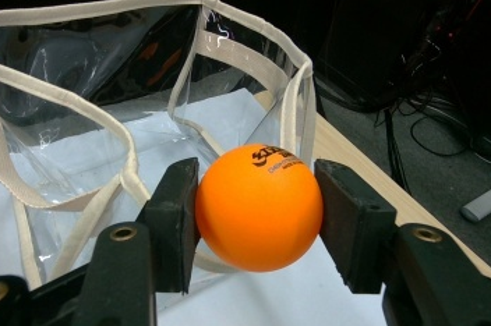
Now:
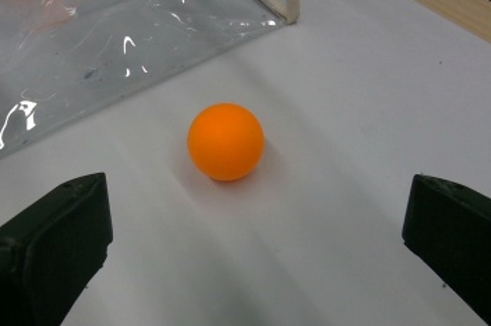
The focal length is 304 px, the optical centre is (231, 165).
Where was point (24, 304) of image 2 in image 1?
on the gripper
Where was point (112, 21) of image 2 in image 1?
hidden
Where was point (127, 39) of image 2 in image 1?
hidden
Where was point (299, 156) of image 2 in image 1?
out of view
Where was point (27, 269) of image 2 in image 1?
on the gripper
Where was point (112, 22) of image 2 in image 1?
hidden
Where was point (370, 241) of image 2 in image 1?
out of view
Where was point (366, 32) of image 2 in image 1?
hidden
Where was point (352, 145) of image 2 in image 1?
out of view
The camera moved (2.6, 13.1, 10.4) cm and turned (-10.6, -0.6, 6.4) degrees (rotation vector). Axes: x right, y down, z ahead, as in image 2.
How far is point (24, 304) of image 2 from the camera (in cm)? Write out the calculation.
In image 1: it moves with the camera, so can't triangulate
Depth ≈ 5.4 cm
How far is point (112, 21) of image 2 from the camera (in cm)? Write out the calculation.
In image 1: hidden, so can't triangulate
Depth ≈ 24.2 cm
